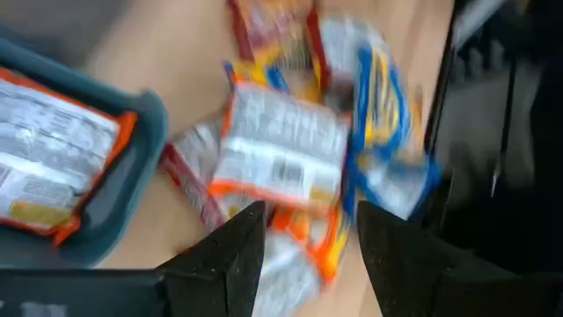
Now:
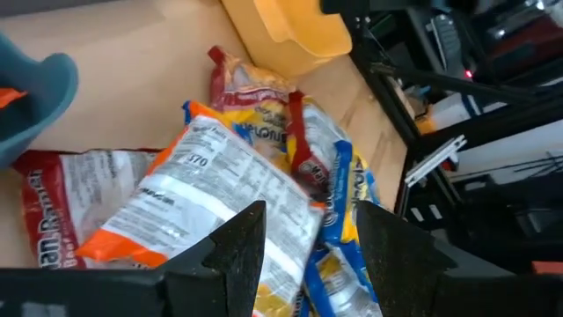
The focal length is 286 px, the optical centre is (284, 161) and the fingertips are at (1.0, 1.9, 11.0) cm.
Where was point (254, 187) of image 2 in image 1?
[292, 126]
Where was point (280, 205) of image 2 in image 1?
[313, 131]
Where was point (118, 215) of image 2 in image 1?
[218, 168]
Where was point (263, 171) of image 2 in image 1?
[296, 111]
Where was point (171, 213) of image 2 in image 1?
[246, 159]
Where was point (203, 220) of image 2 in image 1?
[266, 158]
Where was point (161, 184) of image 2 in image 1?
[234, 143]
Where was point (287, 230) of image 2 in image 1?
[322, 145]
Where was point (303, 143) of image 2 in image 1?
[326, 65]
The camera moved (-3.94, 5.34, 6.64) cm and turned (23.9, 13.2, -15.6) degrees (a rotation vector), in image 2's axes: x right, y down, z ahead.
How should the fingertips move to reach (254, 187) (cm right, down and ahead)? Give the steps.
Same point in image 1: (292, 126)
Lens distortion: small
Corrected for the turn = (292, 126) rotated by (-23.9, -13.2, 15.6) degrees = (217, 242)
Parallax in y = 242 - 187 = 55 px
Pixels from centre = 242 - 161 = 81 px
Depth = (focal length × move down - pixels from centre × move ahead) / parallax = (286 × 5.34 - 81 × 6.64) / 55 = (1527.24 - 537.84) / 55 = 989.4 / 55 = 18.0 cm
Right of the camera = (x - centre x) × depth / focal length = (254 - 284) × 18.0 / 286 = -1.9 cm
Down from the camera = (y - centre y) × depth / focal length = (187 - 161) × 18.0 / 286 = 1.6 cm
From the fingertips = (right, down, depth) - fingertips = (-1.9, 1.6, 18.0) - (1.0, 1.9, 11.0) = (-2.9, -0.3, 7.0) cm
Between the fingers? no
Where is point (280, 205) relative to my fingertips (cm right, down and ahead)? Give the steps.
Same point in image 1: (313, 131)
Lens distortion: small
Corrected for the turn = (313, 131) rotated by (-23.9, -13.2, 15.6) degrees = (237, 253)
Parallax in y = 253 - 205 = 48 px
Pixels from centre = 253 - 161 = 92 px
Depth = (focal length × move down - pixels from centre × move ahead) / parallax = (286 × 5.34 - 92 × 6.64) / 48 = (1527.24 - 610.88) / 48 = 916.36 / 48 = 19.1 cm
Right of the camera = (x - centre x) × depth / focal length = (280 - 284) × 19.1 / 286 = -0.3 cm
Down from the camera = (y - centre y) × depth / focal length = (205 - 161) × 19.1 / 286 = 2.9 cm
From the fingertips = (right, down, depth) - fingertips = (-0.3, 2.9, 19.1) - (1.0, 1.9, 11.0) = (-1.3, 1.0, 8.1) cm
Between the fingers? no
